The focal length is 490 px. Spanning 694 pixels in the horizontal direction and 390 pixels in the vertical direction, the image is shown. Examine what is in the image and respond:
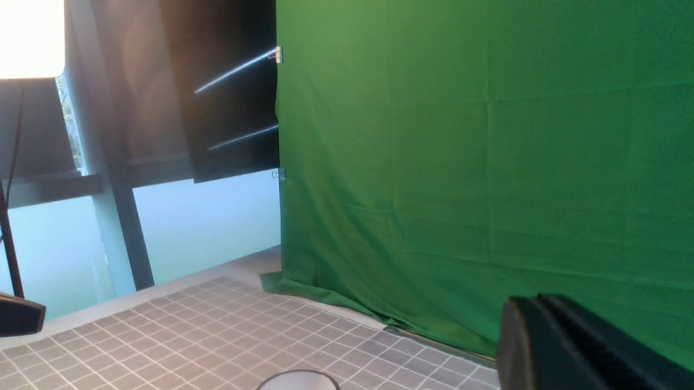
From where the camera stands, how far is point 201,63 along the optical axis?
1.240 m

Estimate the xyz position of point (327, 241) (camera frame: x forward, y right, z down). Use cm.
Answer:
(101.1, -6.0, 7.7)

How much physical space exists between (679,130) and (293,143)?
679 millimetres

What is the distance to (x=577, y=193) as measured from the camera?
0.676 m

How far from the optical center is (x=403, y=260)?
2.916ft

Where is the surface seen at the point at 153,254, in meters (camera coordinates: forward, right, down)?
(1.270, -0.521, 0.131)

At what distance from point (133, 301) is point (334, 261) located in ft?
1.472

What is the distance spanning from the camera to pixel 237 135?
131.8 cm

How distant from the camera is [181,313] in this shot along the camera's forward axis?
0.993 m

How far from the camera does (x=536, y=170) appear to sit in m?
0.706

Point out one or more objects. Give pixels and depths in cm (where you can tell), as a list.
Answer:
- bright white glare (30, 38): 76.8 cm
- pale blue frosted window (206, 216)
- dark panel (227, 87): 128.3 cm
- dark upright post (130, 239): 121.1 cm

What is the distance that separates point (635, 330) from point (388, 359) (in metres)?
0.358

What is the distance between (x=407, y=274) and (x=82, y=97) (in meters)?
0.831

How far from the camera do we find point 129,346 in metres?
0.876

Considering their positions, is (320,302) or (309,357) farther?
(320,302)

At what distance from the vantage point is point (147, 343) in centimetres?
88.3

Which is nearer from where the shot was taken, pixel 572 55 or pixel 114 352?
pixel 572 55

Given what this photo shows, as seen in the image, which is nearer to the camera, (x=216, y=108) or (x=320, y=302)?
(x=320, y=302)
